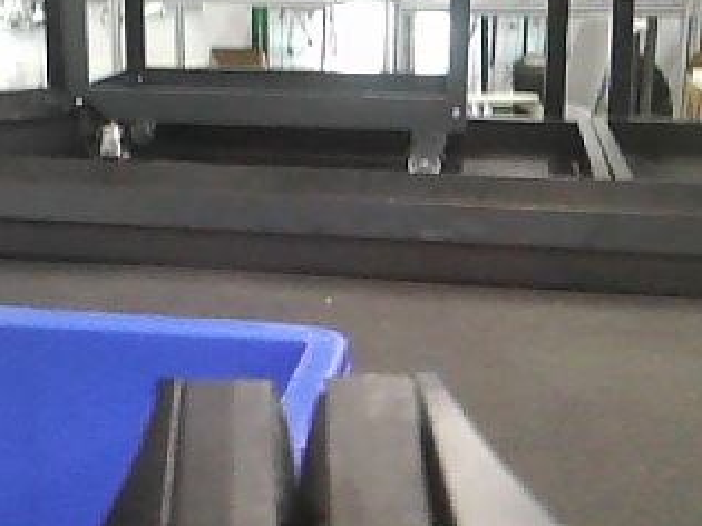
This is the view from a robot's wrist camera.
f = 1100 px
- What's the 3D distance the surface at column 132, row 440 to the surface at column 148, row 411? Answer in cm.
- 1.9 centimeters.
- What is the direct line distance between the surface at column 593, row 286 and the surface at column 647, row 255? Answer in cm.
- 5.8 centimeters.
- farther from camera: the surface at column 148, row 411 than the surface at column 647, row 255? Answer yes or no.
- No.
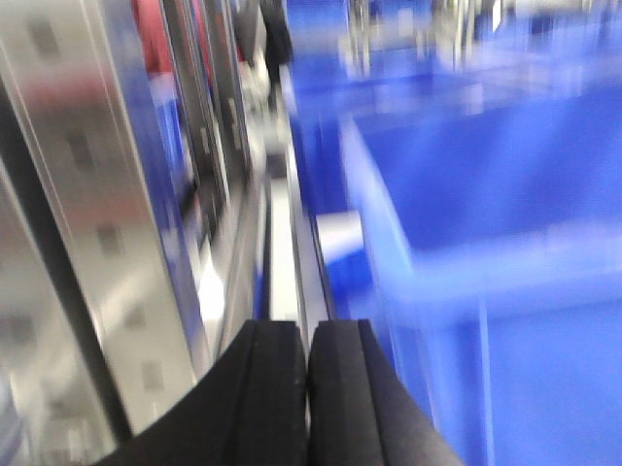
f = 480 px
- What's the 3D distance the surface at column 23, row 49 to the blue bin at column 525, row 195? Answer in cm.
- 52.6 centimeters.
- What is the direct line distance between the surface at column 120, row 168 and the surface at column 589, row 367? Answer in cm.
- 23.3 centimeters.
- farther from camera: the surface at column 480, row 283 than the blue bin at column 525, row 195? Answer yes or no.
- No.
